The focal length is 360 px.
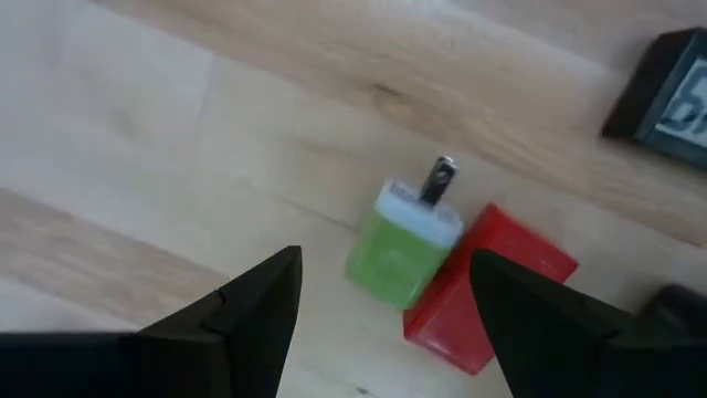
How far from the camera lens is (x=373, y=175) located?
13.9 centimetres

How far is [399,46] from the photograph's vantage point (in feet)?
0.406

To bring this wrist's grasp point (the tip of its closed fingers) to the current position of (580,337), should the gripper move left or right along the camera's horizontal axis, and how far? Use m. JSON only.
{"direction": "right", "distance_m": 0.029}

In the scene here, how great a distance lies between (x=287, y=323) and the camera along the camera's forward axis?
0.294ft

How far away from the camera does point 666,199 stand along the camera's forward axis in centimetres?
13.1

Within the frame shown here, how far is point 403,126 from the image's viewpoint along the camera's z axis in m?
0.132

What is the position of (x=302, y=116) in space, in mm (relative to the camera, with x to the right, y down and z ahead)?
(-19, -31, 134)

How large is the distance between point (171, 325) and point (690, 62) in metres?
0.152

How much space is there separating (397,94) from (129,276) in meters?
0.144

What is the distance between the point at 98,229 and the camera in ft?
0.517

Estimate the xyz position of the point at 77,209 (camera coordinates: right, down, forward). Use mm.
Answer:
(-121, 4, 155)

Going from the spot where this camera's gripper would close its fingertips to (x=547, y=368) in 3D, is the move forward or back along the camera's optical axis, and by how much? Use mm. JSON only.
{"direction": "back", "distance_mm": 38}

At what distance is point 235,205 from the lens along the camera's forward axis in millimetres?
148

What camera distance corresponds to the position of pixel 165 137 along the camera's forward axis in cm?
14.2

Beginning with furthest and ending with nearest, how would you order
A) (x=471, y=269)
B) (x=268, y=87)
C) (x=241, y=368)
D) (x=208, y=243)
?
(x=208, y=243), (x=268, y=87), (x=471, y=269), (x=241, y=368)

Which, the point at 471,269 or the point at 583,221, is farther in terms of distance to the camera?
the point at 583,221

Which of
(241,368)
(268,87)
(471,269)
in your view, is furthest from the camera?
(268,87)

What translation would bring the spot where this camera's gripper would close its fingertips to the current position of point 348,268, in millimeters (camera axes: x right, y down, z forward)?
(-12, 9, 34)

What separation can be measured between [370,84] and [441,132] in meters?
0.031

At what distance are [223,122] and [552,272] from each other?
5.26 inches

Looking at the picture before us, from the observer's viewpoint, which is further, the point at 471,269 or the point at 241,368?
the point at 471,269

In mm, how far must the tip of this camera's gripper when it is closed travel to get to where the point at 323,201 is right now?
45

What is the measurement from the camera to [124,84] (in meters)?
0.137

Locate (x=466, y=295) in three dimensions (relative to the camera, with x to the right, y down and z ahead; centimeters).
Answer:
(4.1, 3.4, 12.8)

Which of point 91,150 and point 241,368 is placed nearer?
point 241,368

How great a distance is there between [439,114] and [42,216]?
17.6cm

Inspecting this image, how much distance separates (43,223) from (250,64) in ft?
0.398
